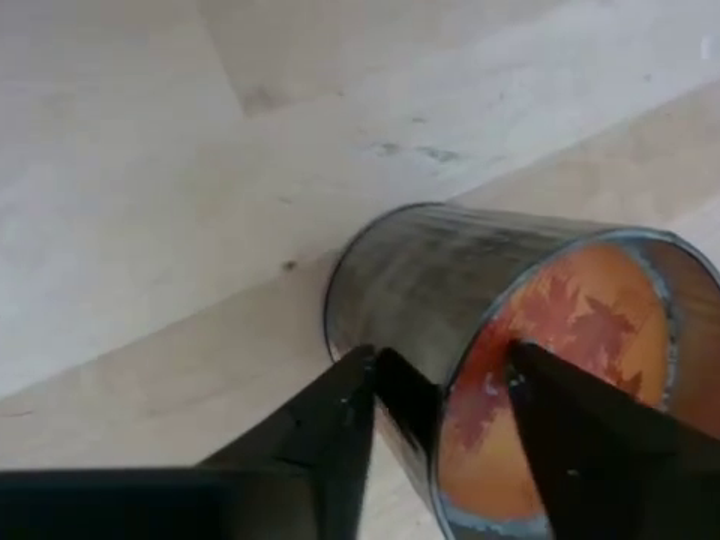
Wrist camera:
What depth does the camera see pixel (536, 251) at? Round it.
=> 8cm from the camera.
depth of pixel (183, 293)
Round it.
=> Close to 15cm.
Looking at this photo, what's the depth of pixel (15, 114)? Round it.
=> Close to 13cm.
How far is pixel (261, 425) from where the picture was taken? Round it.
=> Approximately 7cm.
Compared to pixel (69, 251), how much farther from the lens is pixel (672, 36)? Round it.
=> It's 3cm deeper.
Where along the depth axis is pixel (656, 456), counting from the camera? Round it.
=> About 6cm from the camera.
